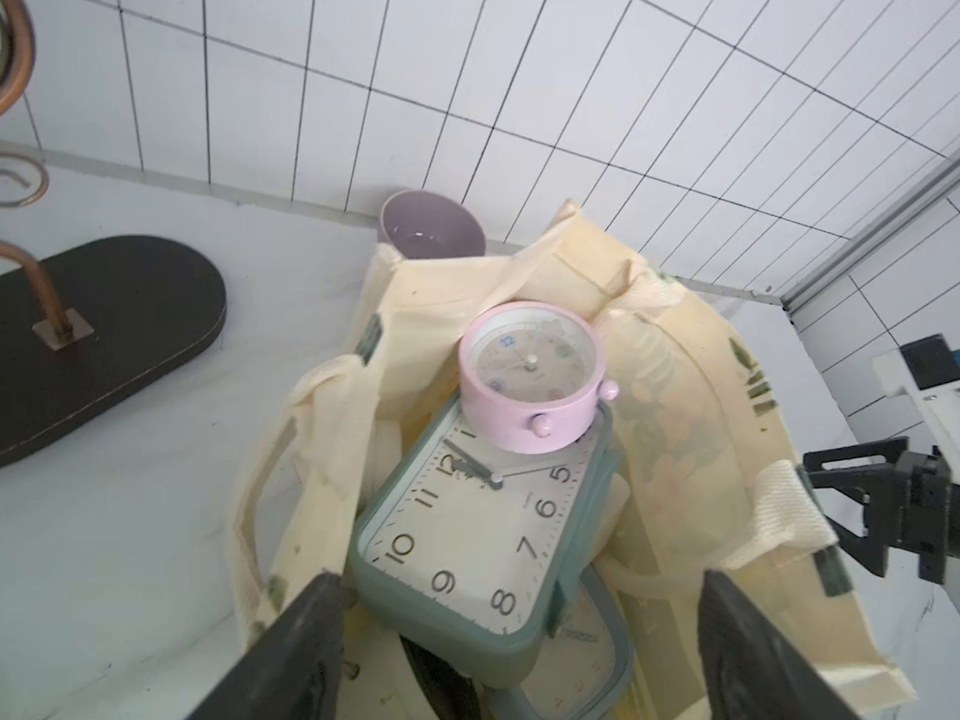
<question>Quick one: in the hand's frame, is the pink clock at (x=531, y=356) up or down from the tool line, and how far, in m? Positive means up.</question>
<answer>-0.05</answer>
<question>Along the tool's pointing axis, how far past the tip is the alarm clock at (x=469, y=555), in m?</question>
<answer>0.10</answer>
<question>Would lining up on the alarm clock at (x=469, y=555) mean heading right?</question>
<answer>No.</answer>
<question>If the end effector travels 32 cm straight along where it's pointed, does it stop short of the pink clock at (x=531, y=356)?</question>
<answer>No.</answer>
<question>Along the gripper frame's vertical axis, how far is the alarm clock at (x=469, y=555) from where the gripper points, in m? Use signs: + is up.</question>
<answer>-0.11</answer>
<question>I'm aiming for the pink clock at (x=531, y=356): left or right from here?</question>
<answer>right</answer>
